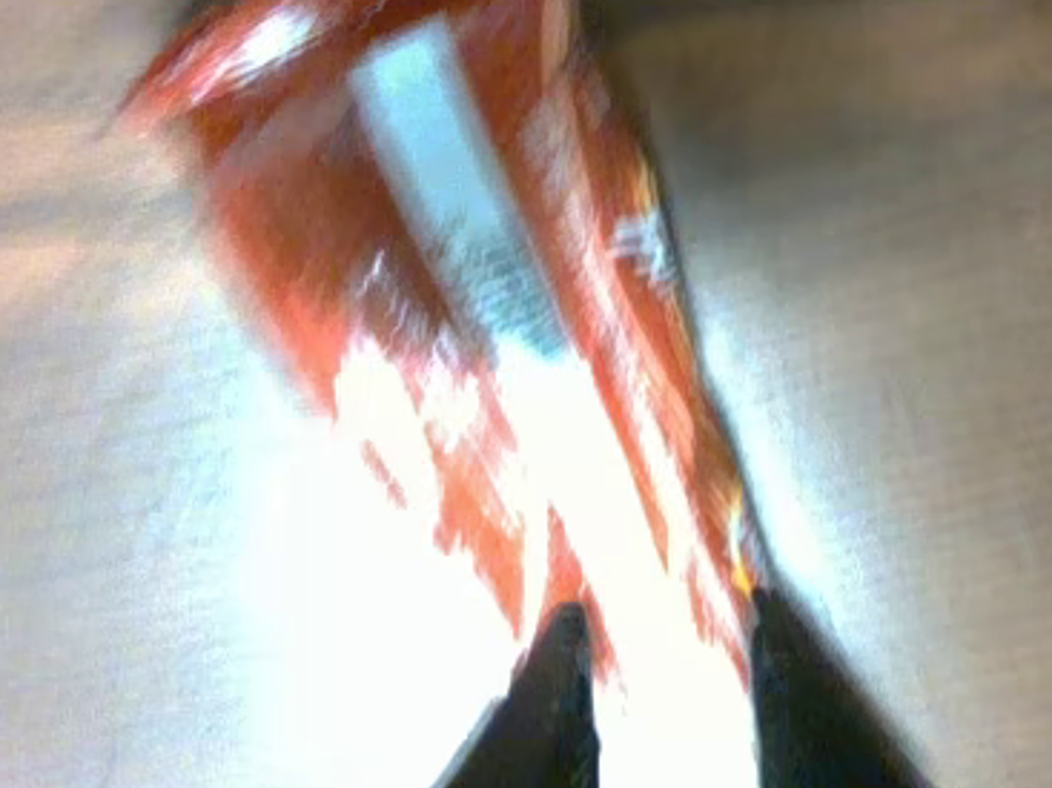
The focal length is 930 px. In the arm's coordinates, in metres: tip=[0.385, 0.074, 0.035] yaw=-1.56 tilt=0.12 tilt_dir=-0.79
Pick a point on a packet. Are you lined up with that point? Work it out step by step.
Packet: at (425, 176)
Spot straight below the gripper: (623, 521)
Error right in the picture ≈ -0.021 m
Error up in the picture ≈ 0.047 m
Picture right, in the arm's axes = (cos(yaw), sin(yaw)) = (cos(-1.56), sin(-1.56)) = (0.011, -1.000)
Picture up, in the arm's axes = (-sin(yaw), cos(yaw)) = (1.000, 0.011)
Move = error right · picture right + error up · picture up = -0.021 · (0.011, -1.000) + 0.047 · (1.000, 0.011) = (0.047, 0.022) m
New position = tip + move = (0.385, 0.074) + (0.047, 0.022) = (0.432, 0.096) m
Distance to move = √(0.047² + 0.022²) = 0.052 m
Lined up (within 0.02 m)? 0.052 ≥ 0.02, so no
